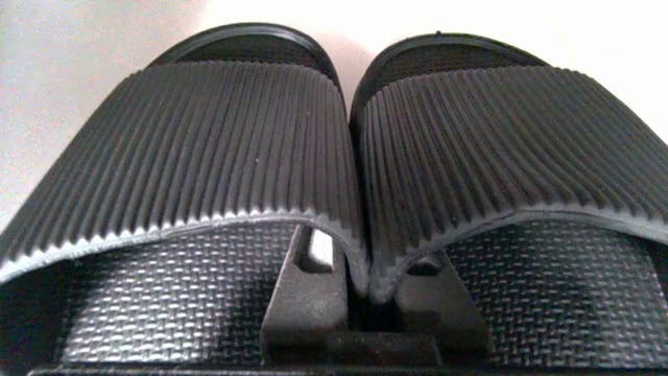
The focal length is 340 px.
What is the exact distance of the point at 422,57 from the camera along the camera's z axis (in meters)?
0.161

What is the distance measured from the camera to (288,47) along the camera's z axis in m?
0.164

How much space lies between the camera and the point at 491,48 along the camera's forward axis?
0.165 m

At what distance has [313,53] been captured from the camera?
158mm

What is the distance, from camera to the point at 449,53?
16.4 centimetres
